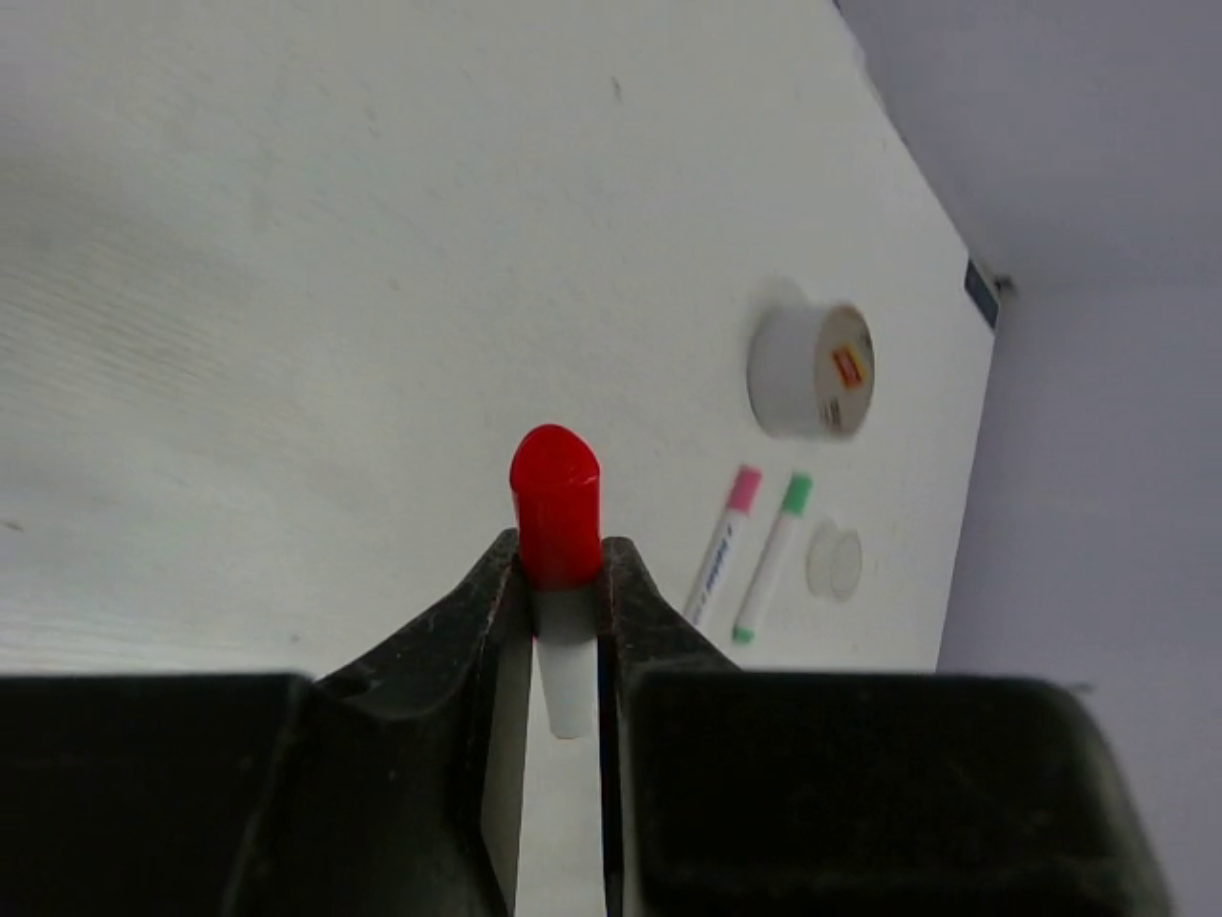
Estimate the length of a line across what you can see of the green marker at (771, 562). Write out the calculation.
True size ≈ 12.3 cm
Edge pixels: (741, 642), (806, 474)
Size in the image = √((806 − 741)² + (642 − 474)²) = 180 px
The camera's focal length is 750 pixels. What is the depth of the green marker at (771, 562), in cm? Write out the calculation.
Depth = focal length × true size / size in the image = 750 × 12.3 / 180 = 51.2 cm
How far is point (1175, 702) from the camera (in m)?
0.66
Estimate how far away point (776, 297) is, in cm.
48.1
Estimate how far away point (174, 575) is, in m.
0.24
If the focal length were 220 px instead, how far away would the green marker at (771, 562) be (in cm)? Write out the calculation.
Depth = focal length × true size / size in the image = 220 × 12.3 / 180 = 15.0 cm
